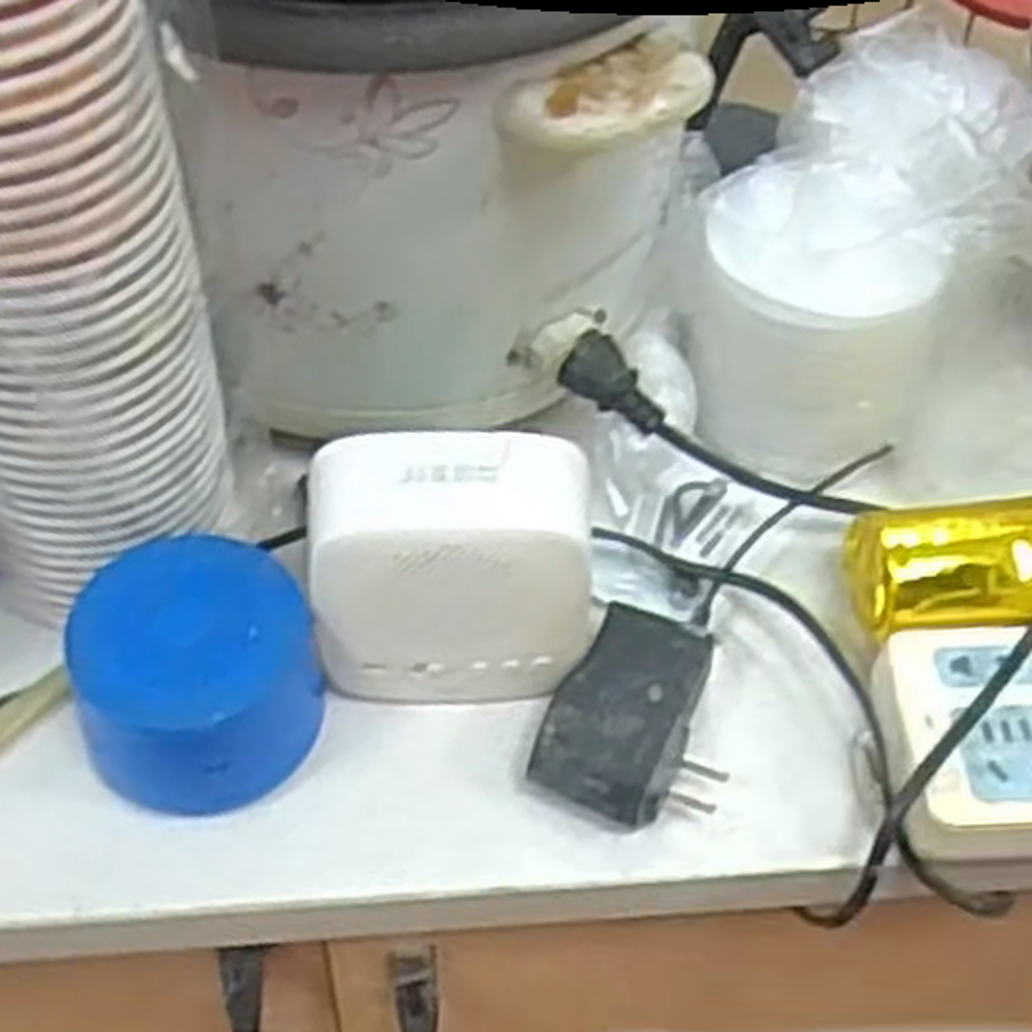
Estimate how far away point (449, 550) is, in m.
0.442
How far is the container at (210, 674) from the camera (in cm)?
45.8
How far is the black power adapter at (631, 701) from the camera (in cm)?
47.5
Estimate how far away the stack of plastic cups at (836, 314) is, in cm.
54.7
